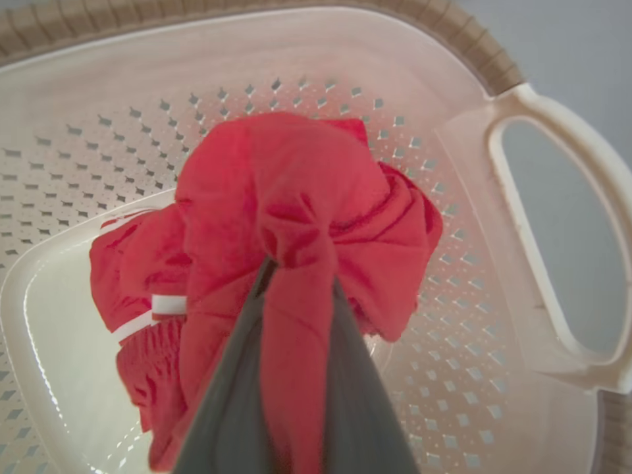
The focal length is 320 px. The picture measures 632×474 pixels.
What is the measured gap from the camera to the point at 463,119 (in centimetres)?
14.3

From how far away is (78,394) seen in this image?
216mm

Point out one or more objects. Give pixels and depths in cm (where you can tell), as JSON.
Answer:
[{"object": "bright red soft clothes", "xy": [292, 178]}, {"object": "perforated wall", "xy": [50, 132], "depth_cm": 12.8}]

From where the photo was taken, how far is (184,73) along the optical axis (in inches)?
4.91

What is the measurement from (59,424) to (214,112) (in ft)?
0.731

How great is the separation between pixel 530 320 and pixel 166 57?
18.8 centimetres

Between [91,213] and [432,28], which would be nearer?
[432,28]

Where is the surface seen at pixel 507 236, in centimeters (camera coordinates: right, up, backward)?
(8.7, 0.0, -15.0)

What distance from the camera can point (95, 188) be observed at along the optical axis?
18.5cm

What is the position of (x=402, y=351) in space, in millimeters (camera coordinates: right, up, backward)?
(64, -85, -245)

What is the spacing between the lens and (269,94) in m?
0.155

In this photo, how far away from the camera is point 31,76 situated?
0.099 metres

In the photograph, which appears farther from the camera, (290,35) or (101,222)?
(101,222)

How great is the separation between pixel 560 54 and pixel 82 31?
1.265ft

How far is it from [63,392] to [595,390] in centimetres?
29.5

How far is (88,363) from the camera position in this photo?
0.722 feet

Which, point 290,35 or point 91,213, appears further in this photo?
point 91,213

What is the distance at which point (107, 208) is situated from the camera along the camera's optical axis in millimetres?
209
